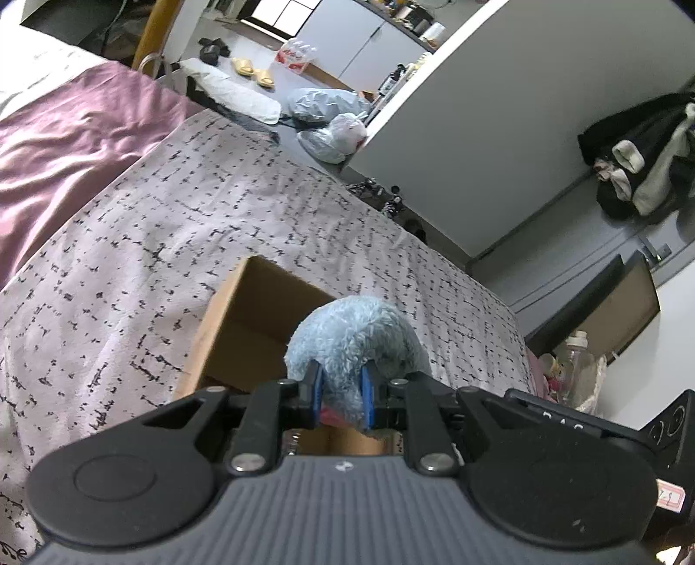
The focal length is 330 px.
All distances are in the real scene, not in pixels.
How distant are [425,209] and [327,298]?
1.392m

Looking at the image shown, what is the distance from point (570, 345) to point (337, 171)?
1.172 m

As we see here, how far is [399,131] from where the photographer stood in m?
1.254

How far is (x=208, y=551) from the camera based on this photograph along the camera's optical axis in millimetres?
34

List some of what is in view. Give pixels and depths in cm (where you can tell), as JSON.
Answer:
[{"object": "purple blanket", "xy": [65, 152]}, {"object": "fluffy blue-grey plush toy", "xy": [352, 339], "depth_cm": 14.0}, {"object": "open cardboard box", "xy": [248, 317], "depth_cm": 28.9}, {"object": "bottle", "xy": [576, 352], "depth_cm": 67.9}]

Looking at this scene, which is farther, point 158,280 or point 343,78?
point 343,78

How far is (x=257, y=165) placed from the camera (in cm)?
44.8

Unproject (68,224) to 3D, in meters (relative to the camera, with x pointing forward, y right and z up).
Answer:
(0.237, -0.281, 0.069)

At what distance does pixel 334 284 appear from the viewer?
1.361 feet

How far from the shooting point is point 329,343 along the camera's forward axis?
0.459ft

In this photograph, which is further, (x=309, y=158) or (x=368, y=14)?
(x=368, y=14)

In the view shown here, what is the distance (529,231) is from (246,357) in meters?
1.558

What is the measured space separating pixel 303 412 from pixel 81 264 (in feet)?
0.902

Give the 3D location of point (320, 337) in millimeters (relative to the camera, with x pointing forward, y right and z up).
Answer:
(143, -10, -20)

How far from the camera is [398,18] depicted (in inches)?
68.22

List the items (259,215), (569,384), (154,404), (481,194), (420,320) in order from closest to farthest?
(154,404) < (259,215) < (420,320) < (569,384) < (481,194)

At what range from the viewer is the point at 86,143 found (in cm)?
28.6

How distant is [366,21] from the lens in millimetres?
1650
